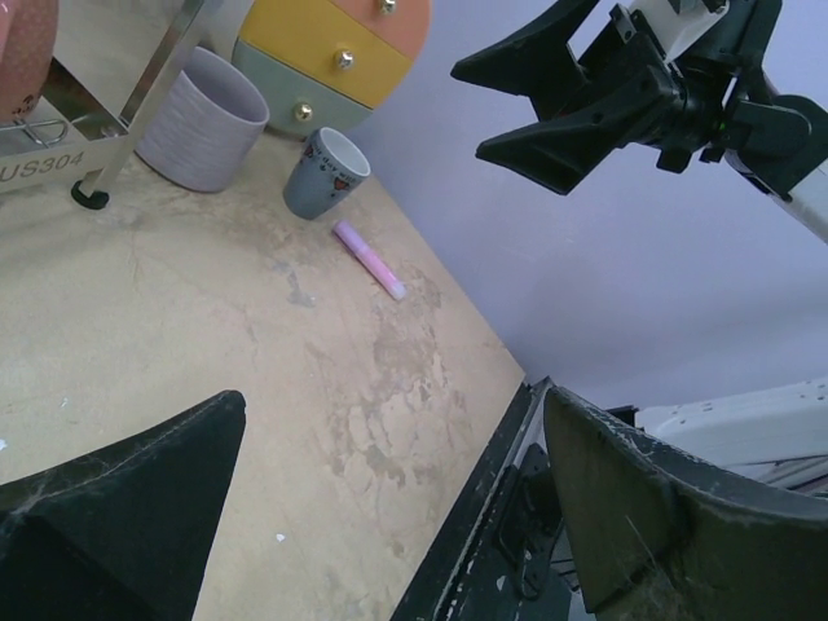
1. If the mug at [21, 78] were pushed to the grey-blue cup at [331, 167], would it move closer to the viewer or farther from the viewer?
farther
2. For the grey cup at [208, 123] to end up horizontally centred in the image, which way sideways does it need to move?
right
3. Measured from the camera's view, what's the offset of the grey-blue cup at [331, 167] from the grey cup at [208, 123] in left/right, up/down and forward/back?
right 8.4 centimetres, down 0.6 centimetres, forward 10.5 centimetres
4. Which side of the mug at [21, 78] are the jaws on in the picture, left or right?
right
